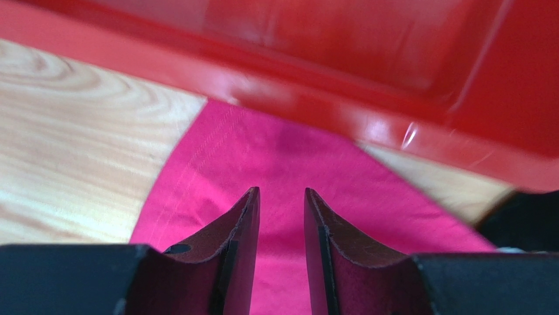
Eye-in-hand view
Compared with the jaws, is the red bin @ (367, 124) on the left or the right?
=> Right.
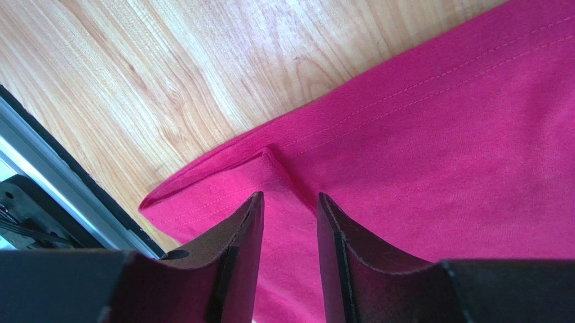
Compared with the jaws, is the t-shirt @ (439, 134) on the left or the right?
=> Right.
